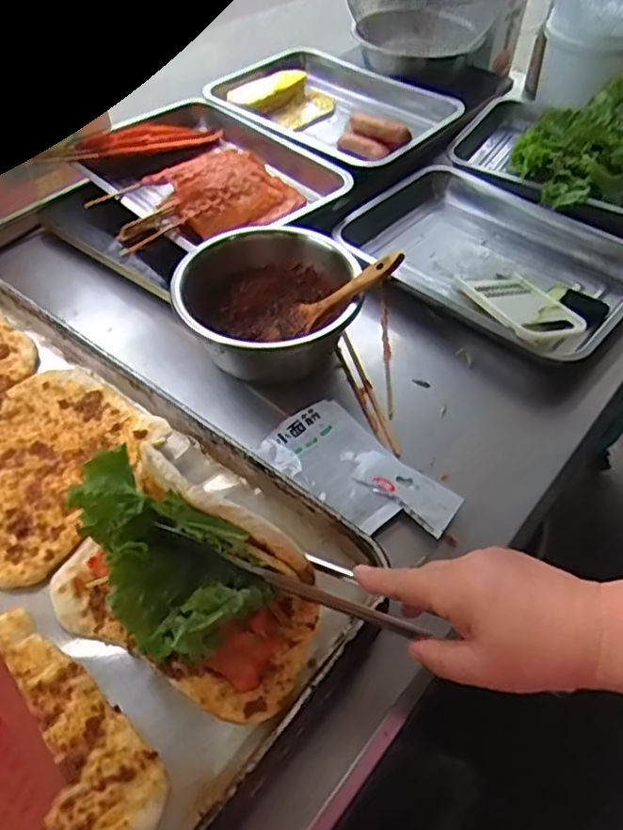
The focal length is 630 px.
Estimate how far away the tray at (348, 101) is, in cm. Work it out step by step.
Edge pixels: (204, 90), (464, 108)
True size: about 41.2 cm
Size in the image = sqrt((464 - 204)^2 + (108 - 90)^2) = 261 px
Distance = focal length * true size / size in the image = 630 * 41.2 / 261 = 99.4 cm
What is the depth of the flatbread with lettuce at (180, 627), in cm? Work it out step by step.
Edge pixels: (68, 501), (312, 642)
True size: about 19.0 cm
Size in the image = sqrt((312 - 68)^2 + (642 - 501)^2) = 282 px
Distance = focal length * true size / size in the image = 630 * 19.0 / 282 = 42.4 cm
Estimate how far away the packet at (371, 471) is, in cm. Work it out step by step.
Edge pixels: (285, 419), (441, 537)
True size: about 18.5 cm
Size in the image = sqrt((441 - 285)^2 + (537 - 419)^2) = 196 px
Distance = focal length * true size / size in the image = 630 * 18.5 / 196 = 59.5 cm
